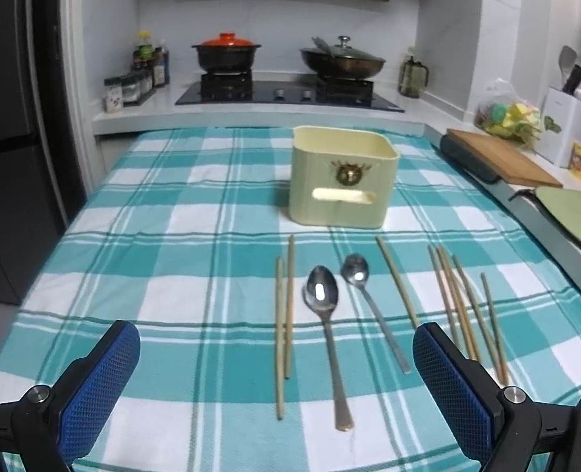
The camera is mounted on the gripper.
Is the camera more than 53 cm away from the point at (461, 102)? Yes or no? Yes
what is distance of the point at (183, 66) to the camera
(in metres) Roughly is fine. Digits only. 1.25
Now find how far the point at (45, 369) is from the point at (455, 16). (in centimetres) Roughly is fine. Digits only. 151
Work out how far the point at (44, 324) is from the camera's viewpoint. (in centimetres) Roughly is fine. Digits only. 30
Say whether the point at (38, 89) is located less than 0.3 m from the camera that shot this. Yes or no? No
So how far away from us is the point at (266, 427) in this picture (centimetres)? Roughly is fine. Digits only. 25
